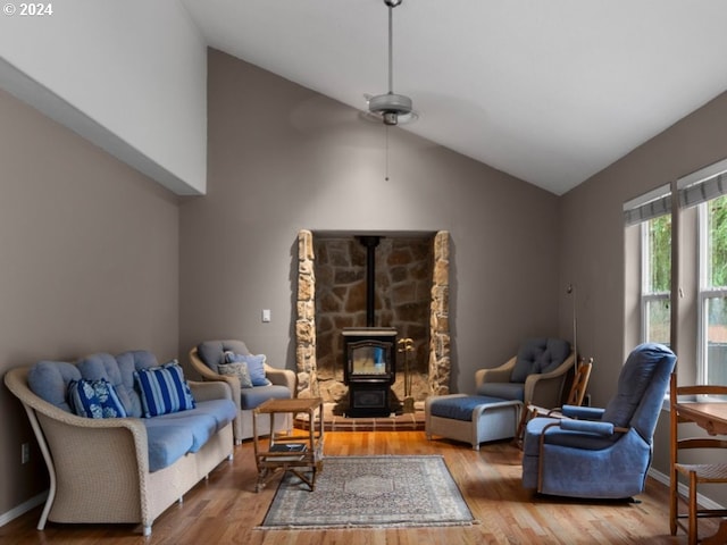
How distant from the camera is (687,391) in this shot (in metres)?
3.64

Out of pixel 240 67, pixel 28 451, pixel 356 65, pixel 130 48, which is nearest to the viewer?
pixel 28 451

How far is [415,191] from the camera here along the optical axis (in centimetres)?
727

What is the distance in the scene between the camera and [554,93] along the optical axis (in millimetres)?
4867

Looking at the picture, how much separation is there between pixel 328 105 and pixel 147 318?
116 inches

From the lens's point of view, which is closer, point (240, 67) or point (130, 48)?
point (130, 48)

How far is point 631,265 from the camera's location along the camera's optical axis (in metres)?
5.38

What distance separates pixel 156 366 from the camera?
5203 millimetres

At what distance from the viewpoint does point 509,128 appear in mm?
5992

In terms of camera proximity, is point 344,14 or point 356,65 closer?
point 344,14

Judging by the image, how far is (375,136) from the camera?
729 centimetres

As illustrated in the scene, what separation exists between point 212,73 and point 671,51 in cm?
491

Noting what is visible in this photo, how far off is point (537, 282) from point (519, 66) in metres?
3.14

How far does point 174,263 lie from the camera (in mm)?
7051

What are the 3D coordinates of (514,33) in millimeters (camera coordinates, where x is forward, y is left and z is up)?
(4293, -959, 1524)

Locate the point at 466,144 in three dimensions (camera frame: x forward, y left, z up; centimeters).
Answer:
(693, -106, 131)

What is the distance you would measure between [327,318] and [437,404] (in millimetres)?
2053

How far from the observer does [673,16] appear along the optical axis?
3400mm

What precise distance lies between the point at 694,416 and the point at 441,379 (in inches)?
154

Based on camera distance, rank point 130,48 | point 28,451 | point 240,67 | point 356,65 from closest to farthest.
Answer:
point 28,451 → point 130,48 → point 356,65 → point 240,67

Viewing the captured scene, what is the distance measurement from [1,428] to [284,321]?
11.6 ft

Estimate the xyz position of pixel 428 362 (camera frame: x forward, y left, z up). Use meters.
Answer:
(7.61, -0.74, -1.02)
